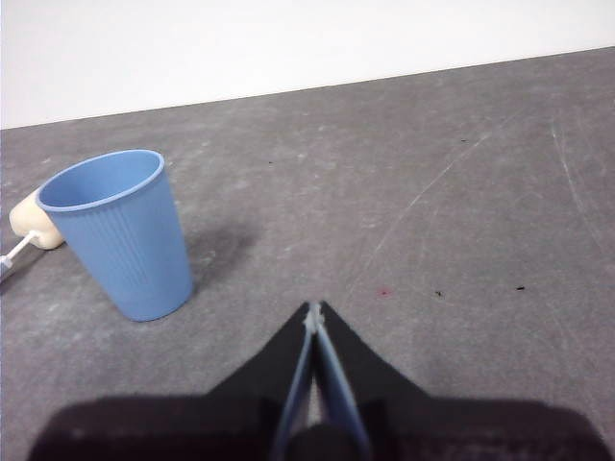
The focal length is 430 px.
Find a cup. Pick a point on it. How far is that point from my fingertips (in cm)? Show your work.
Where the fingertips would meet: pixel (314, 312), depth ~ 13.4 cm
Cup: pixel (120, 234), depth ~ 25.4 cm
Forward = object depth - fingertip depth = 25.4 - 13.4 = 12.0 cm
Right of the fingertips ~ -11.4 cm
Down from the fingertips ~ -2.3 cm
Total distance = sqrt(forward**2 + right**2 + down**2) = sqrt(12.0**2 + (-11.4)**2 + (-2.3)**2) = 16.7 cm
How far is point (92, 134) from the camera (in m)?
0.71
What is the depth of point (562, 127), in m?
0.47
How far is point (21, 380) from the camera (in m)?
0.29
